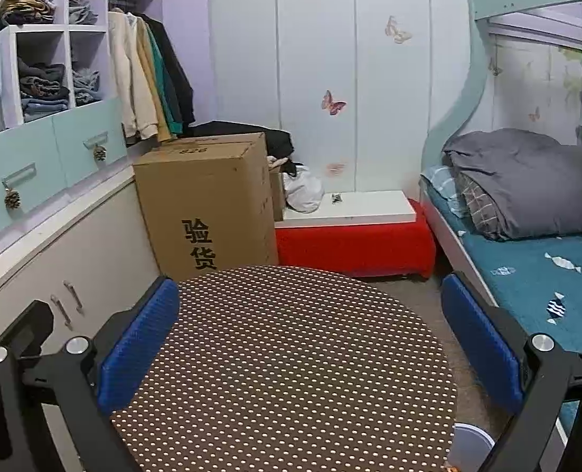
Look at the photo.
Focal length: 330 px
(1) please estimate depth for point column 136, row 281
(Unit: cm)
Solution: 113.8 cm
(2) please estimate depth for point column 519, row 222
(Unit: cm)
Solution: 103.6 cm
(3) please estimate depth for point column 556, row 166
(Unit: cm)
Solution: 102.9 cm
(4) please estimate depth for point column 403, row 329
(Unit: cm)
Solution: 48.5 cm
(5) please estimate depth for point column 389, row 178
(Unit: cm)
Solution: 172.7 cm
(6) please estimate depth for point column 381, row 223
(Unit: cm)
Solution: 151.9 cm
